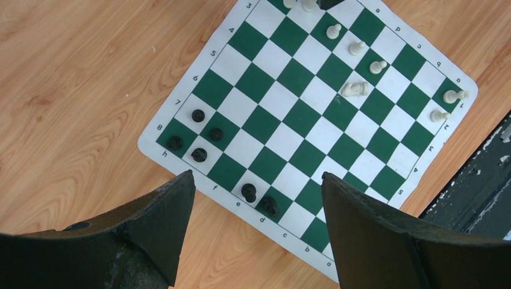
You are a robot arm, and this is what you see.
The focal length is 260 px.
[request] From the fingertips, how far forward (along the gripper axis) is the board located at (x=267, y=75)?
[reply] ~19.5 cm.
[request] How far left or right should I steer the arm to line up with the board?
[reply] Right 1.0 cm.
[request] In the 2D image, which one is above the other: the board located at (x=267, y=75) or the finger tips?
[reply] The board located at (x=267, y=75).
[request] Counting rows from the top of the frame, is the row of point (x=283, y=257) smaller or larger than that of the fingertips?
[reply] Larger.
